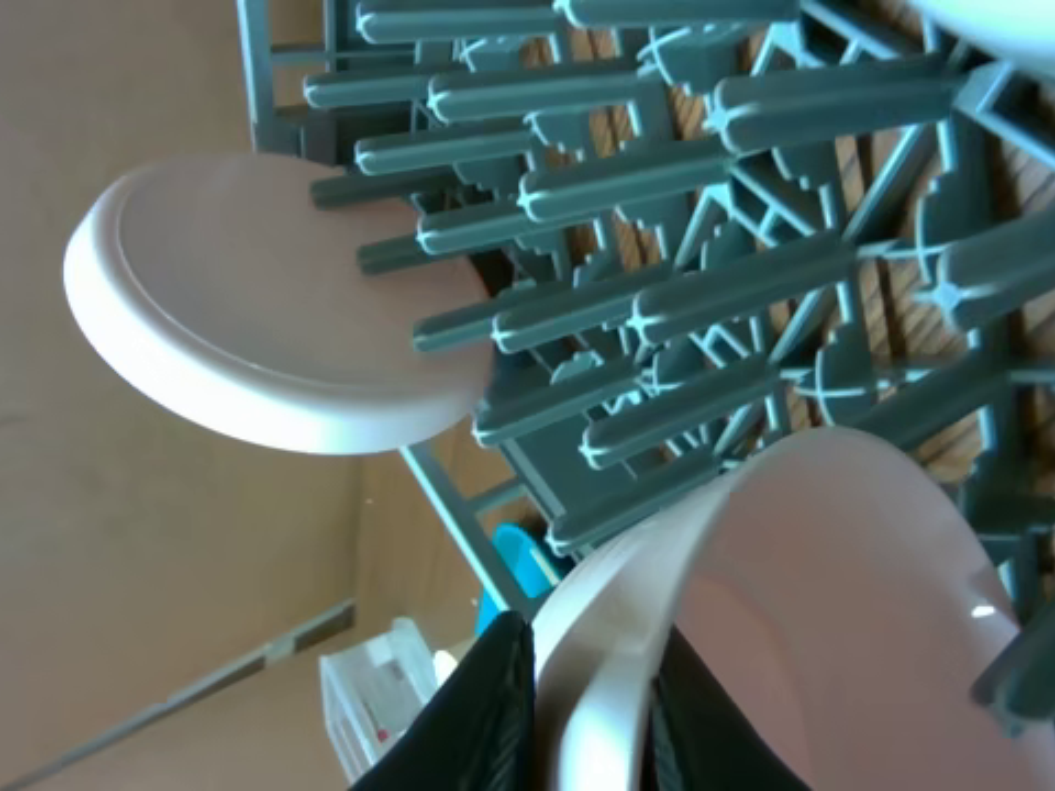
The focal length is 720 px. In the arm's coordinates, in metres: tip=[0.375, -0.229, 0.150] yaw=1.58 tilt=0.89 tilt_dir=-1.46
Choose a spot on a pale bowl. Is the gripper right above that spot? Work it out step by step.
Pale bowl: pixel (831, 574)
Spot straight below the gripper: (1052, 348)
Offset right in the image ≈ -0.001 m
Offset up in the image ≈ -0.026 m
Image right, in the arm's axes = (cos(yaw), sin(yaw)) = (cos(1.58), sin(1.58)) = (-0.009, 1.000)
Image up, in the arm's axes = (-sin(yaw), cos(yaw)) = (-1.000, -0.009)
Move = offset right · image right + offset up · image up = -0.001 · (-0.009, 1.000) + (-0.026) · (-1.000, -0.009) = (0.026, -0.001) m
Target = tip + move = (0.375, -0.229) + (0.026, -0.001) = (0.401, -0.230) m
Length of the move = √(0.026² + (-0.001)²) = 0.026 m
Lined up (within 0.02 m)? 0.026 ≥ 0.02, so no
